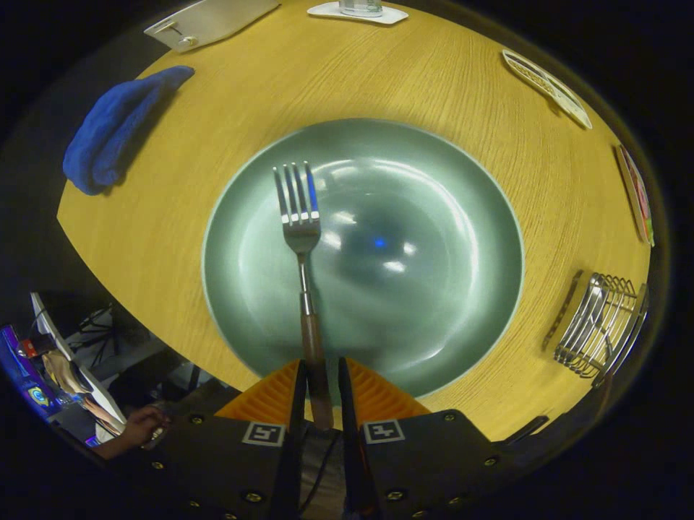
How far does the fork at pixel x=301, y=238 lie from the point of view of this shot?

14.1 cm

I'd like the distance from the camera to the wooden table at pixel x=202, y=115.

14.4 cm

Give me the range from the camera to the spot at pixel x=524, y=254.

12.0 cm

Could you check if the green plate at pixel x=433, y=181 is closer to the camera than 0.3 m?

yes

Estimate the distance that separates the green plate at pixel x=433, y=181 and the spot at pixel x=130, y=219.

26.3 cm

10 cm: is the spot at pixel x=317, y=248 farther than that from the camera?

yes

